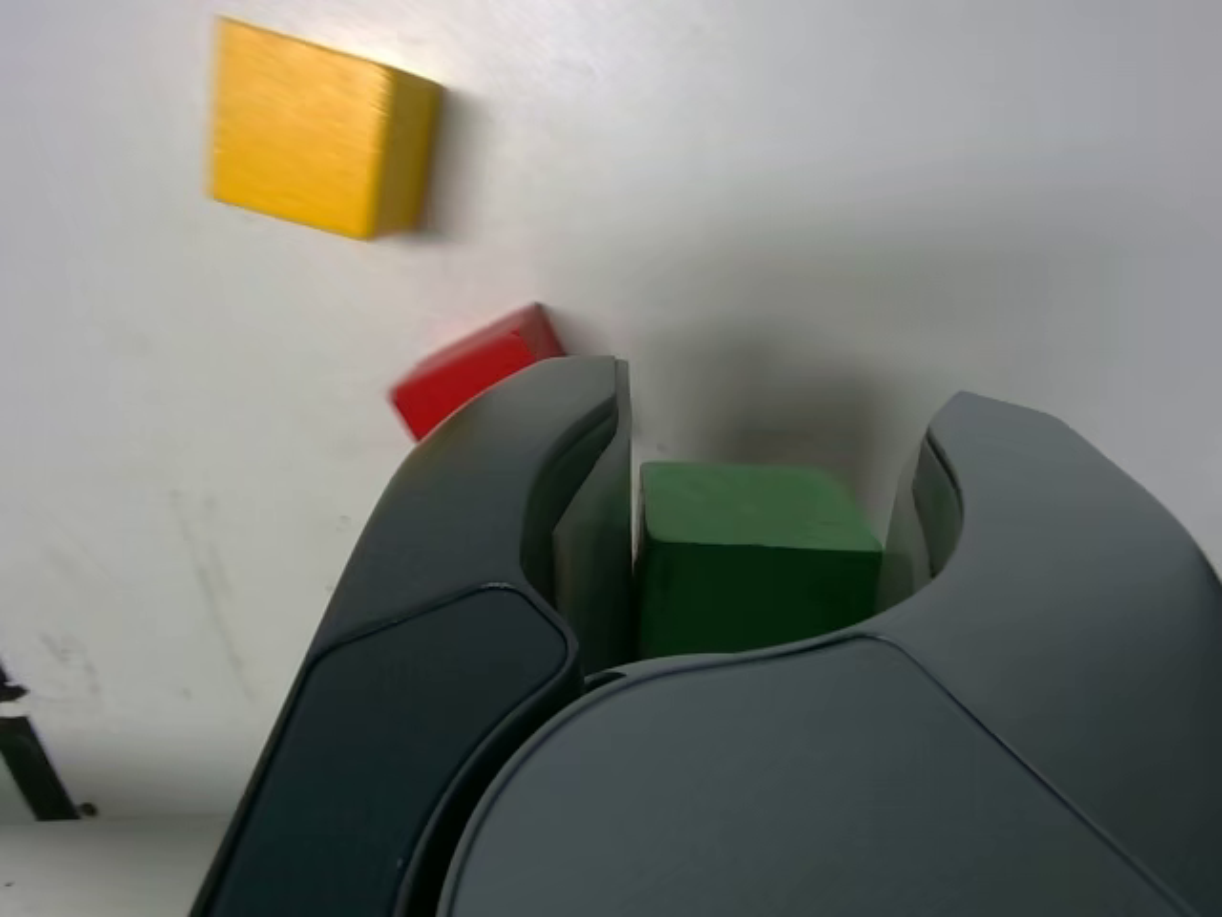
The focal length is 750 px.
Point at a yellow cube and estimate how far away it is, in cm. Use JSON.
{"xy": [319, 127], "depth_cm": 17.0}
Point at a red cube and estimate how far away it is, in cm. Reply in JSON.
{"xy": [476, 369], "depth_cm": 19.8}
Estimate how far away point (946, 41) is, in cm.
19.7
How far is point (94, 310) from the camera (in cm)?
23.5
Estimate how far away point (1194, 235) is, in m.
0.212
